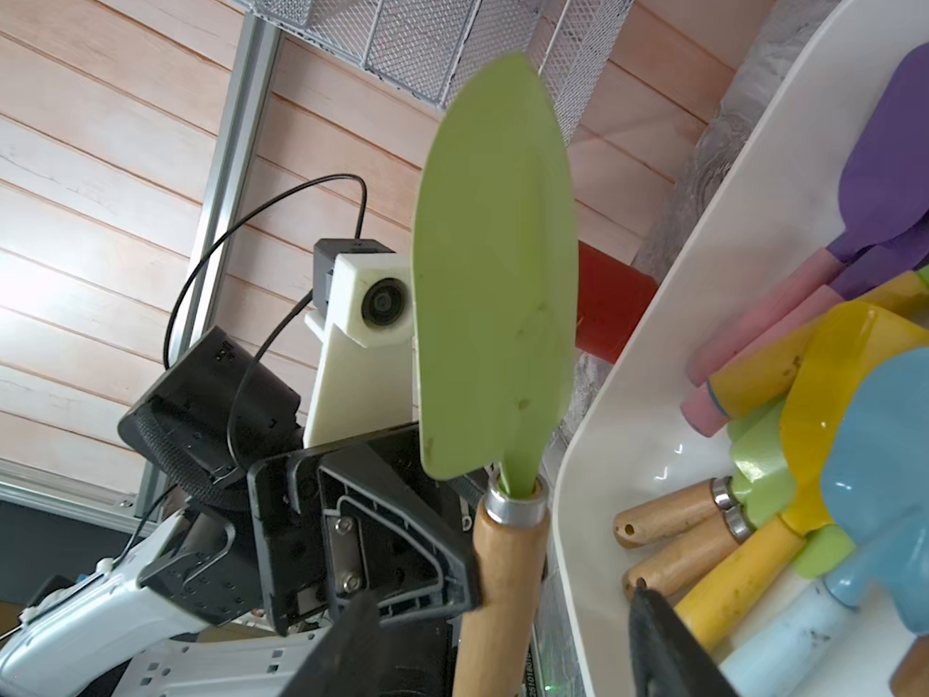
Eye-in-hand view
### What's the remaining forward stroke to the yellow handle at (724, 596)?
That'd be 0.098m.

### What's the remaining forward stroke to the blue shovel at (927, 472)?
That'd be 0.066m.

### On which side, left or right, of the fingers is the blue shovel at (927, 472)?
Hmm, right.

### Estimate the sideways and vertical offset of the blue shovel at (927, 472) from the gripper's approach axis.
The gripper should go 0.142m right and 0.020m down.

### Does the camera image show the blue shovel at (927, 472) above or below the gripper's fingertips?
In the camera image, the blue shovel at (927, 472) is above the gripper's fingertips.

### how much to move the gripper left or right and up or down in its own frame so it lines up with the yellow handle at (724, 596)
It's 0.105m right and 0.121m down.

